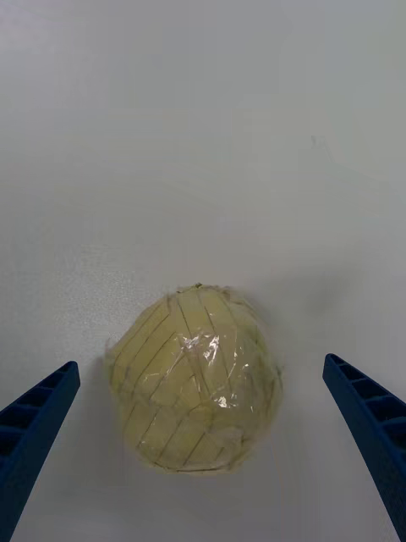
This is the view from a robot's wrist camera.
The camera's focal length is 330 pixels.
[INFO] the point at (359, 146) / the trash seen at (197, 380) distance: 6.4 inches.
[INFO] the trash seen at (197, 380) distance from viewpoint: 3.9 inches.
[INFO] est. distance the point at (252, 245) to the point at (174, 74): 4.3 inches.
